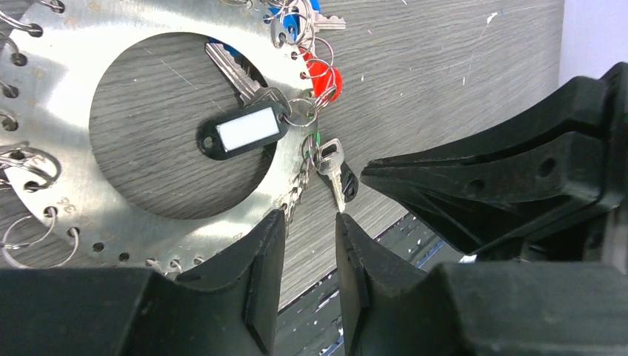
Q: Should the end effector go left or right so it's aligned with the plain silver key located at (x=332, y=159)?
A: Right, no doubt.
Q: How far ahead, along the approach direction, is the plain silver key located at (x=332, y=159) from the gripper fingers? In mm, please. No need to be exact.
A: 67 mm along the approach axis.
